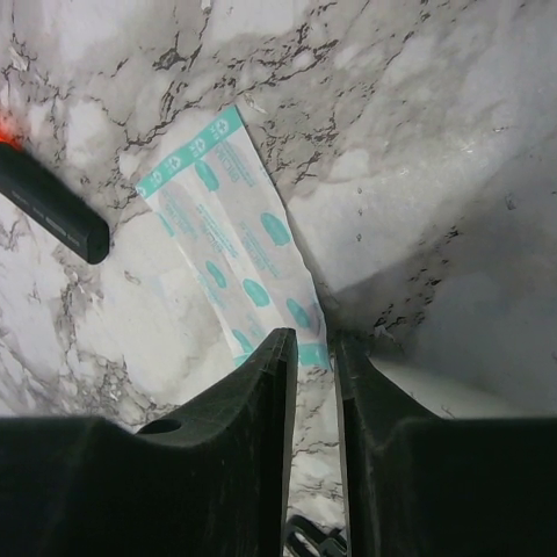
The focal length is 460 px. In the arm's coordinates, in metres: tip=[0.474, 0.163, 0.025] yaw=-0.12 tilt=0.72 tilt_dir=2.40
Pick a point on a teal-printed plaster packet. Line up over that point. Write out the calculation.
Teal-printed plaster packet: pixel (210, 192)
Spot straight below the gripper: (327, 331)
Gap right in the image ≈ -0.046 m
Gap up in the image ≈ 0.042 m
Image right, in the arm's axes = (cos(yaw), sin(yaw)) = (cos(-0.12), sin(-0.12)) = (0.993, -0.120)
Image up, in the arm's axes = (-sin(yaw), cos(yaw)) = (0.120, 0.993)
Move = gap right · image right + gap up · image up = -0.046 · (0.993, -0.120) + 0.042 · (0.120, 0.993) = (-0.041, 0.047) m
Target = tip + move = (0.474, 0.163) + (-0.041, 0.047) = (0.433, 0.210) m
Length of the move = √((-0.041)² + 0.047²) = 0.062 m
Lined up before the move (within 0.02 m)? 0.062 ≥ 0.02, so no
